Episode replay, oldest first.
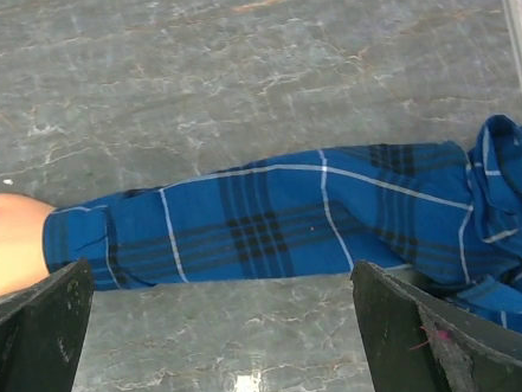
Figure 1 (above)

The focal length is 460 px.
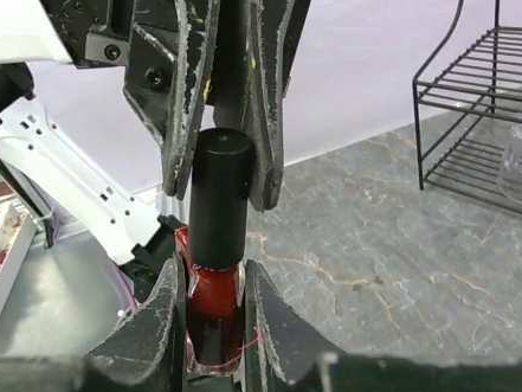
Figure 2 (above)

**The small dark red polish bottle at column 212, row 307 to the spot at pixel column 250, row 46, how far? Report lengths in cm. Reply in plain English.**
Straight line: 7.0 centimeters.

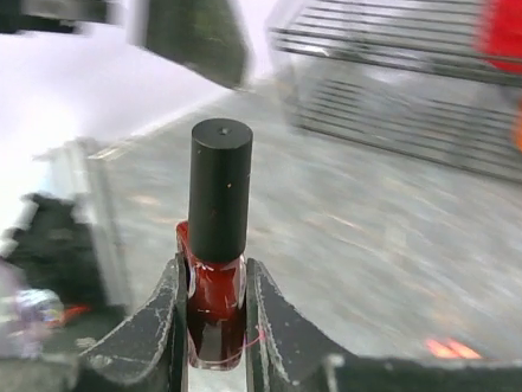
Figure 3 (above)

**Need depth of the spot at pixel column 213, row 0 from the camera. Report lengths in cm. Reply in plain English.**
16.0 centimeters or so.

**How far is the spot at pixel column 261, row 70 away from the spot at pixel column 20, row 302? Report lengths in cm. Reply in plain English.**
roughly 52.3 centimeters

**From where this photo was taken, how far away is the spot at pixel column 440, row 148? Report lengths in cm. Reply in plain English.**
59.6 centimeters.

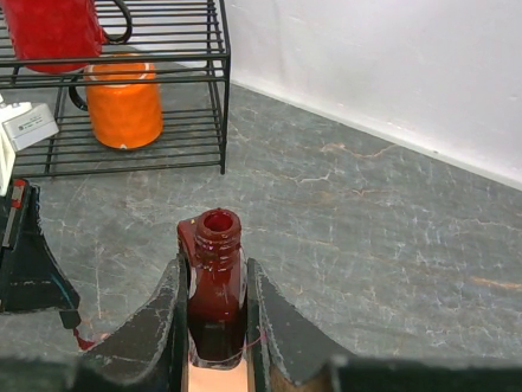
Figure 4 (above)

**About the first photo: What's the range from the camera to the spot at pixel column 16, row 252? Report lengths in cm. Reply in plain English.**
I'd estimate 34.1 centimeters.

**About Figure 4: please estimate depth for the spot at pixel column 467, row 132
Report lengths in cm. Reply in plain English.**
Looks like 62.4 centimeters.

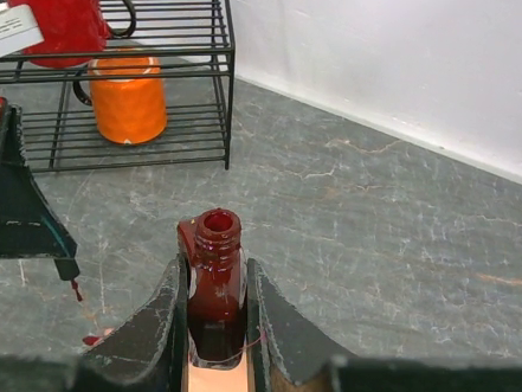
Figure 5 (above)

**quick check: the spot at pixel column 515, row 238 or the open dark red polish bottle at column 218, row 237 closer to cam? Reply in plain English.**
The open dark red polish bottle at column 218, row 237 is nearer the lens.

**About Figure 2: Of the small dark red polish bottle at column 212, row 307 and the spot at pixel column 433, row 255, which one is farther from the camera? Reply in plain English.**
My answer is the spot at pixel column 433, row 255.

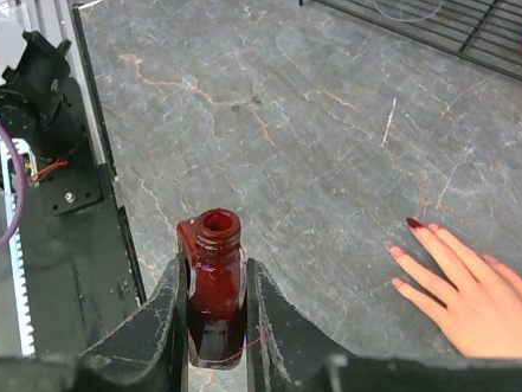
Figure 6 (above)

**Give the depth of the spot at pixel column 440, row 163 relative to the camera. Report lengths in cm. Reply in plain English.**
Close to 50.1 centimeters.

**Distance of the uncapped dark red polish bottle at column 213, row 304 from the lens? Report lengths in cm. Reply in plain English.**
Approximately 12.0 centimeters.

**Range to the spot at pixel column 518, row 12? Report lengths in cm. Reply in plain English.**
Maybe 58.1 centimeters.

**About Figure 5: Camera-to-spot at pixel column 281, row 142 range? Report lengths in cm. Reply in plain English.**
About 61.2 centimeters from the camera.

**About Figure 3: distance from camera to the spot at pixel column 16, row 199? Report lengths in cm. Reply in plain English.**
That's 46.1 centimeters.

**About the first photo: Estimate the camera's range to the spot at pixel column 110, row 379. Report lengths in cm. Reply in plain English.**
36.1 centimeters, roughly.

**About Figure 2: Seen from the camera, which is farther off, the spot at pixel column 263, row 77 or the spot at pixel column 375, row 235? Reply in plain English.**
The spot at pixel column 375, row 235, it's more distant.

